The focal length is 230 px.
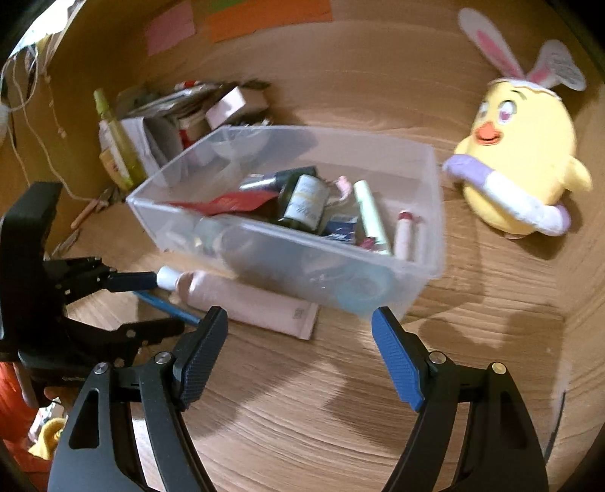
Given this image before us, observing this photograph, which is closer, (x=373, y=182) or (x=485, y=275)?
(x=485, y=275)

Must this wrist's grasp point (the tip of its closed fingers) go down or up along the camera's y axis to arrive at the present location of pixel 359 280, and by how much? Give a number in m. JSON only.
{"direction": "up", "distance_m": 0.021}

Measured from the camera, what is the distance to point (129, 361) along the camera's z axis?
0.114 metres

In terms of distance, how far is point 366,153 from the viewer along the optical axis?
22.1 cm

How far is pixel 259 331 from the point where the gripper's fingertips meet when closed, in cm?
5.2

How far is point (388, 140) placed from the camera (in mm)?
200

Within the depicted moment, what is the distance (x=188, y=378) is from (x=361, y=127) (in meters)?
0.359

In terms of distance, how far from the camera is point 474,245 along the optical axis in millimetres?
192

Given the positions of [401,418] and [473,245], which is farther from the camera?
[473,245]

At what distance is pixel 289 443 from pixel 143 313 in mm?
172

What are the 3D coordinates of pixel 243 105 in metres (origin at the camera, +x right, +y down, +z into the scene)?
(-0.076, -0.203, 0.273)

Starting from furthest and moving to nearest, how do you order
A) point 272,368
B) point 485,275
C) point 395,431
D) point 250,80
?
point 250,80 > point 485,275 > point 272,368 > point 395,431

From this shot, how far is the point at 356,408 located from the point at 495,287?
6.43 inches

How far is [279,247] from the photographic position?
0.439ft

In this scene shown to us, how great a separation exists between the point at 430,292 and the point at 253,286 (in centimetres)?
15.1

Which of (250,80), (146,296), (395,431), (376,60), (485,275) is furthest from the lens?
(250,80)

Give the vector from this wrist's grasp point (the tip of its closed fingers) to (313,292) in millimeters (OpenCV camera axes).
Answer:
(10, -8, 33)

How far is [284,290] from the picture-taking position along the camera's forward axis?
0.182 m

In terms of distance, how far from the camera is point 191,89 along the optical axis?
0.247m

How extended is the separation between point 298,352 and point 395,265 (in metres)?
0.092

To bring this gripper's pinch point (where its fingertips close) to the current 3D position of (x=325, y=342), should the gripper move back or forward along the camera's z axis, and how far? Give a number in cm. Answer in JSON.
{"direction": "forward", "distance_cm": 2.6}

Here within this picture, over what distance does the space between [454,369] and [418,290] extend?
5.6 centimetres

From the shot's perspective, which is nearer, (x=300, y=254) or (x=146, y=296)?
(x=300, y=254)

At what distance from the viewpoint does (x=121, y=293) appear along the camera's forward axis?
7.97 inches

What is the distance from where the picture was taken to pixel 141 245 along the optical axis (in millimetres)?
250

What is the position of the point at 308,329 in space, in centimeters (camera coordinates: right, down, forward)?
(0.7, 5.5, 15.9)

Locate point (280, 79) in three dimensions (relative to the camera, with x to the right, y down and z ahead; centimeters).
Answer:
(-2.8, -26.6, 28.9)
